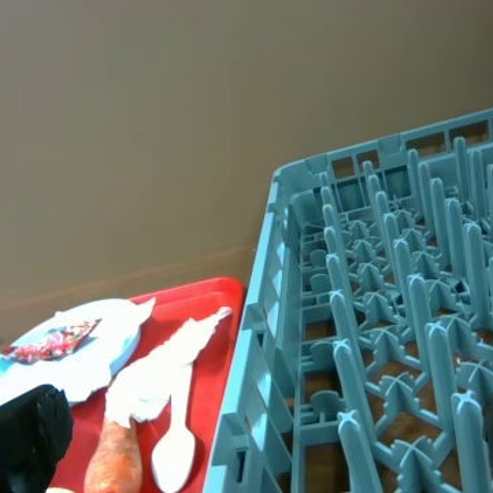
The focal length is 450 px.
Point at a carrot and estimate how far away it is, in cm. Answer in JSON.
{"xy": [117, 459], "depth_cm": 30.3}
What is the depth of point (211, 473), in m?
0.193
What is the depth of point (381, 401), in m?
0.321
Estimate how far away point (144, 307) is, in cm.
49.6
